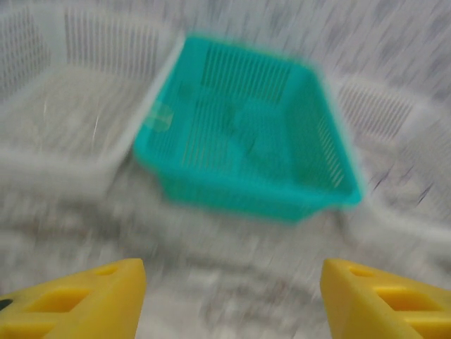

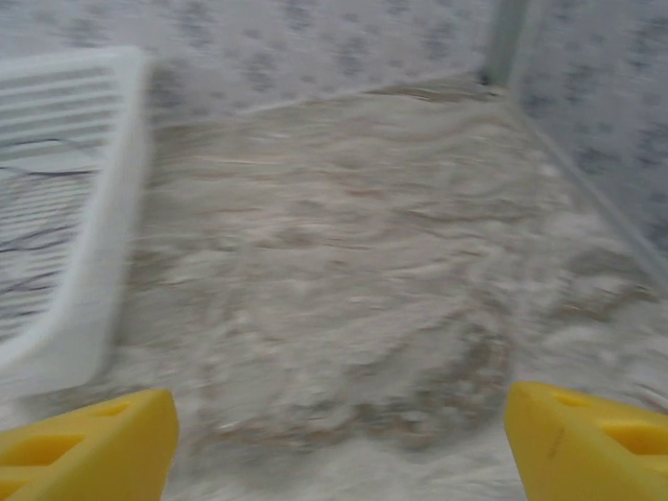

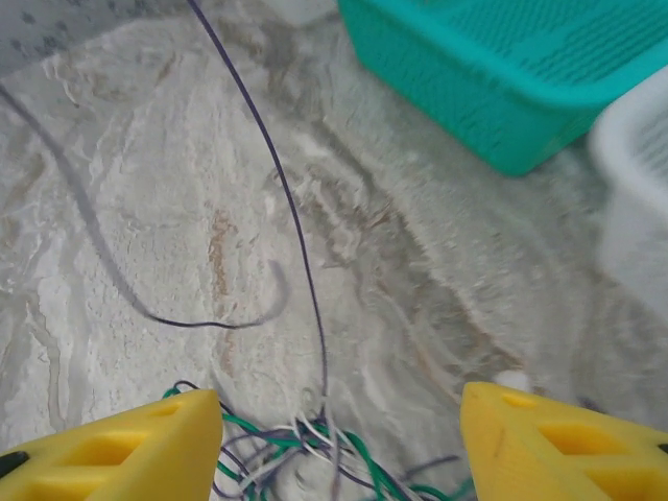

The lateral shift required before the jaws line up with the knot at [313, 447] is 0.012m left.
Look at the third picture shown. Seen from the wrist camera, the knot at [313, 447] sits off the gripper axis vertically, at 0.116m down.
